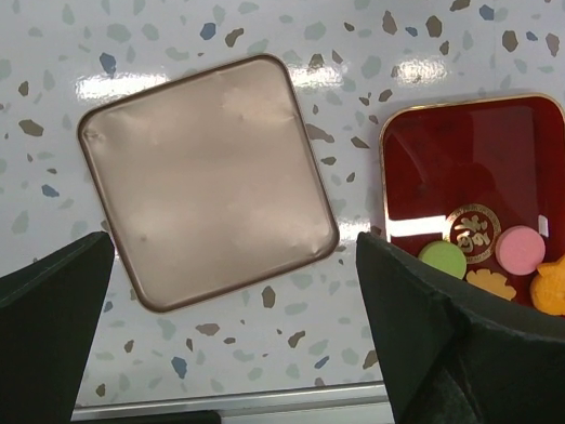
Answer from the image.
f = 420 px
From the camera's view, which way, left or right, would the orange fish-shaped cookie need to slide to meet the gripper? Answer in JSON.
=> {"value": "left"}
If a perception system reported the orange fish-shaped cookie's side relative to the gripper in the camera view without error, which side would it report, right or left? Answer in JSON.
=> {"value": "right"}
